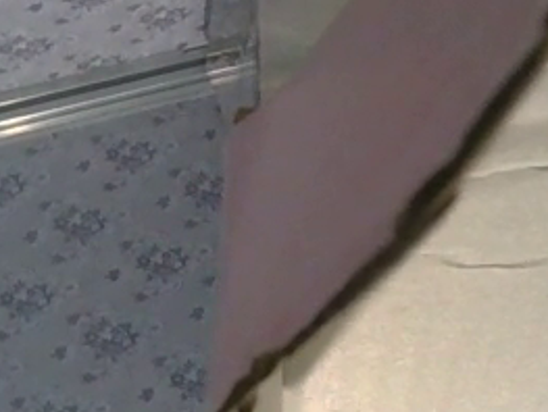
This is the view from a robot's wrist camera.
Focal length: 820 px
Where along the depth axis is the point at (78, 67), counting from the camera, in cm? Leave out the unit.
78.8
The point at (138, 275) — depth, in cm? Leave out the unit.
76.8
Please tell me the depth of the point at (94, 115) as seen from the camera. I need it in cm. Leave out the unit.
81.7
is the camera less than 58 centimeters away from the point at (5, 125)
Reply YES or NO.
NO
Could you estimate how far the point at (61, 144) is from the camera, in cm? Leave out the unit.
80.6
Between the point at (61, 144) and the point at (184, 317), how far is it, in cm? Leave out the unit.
21.4
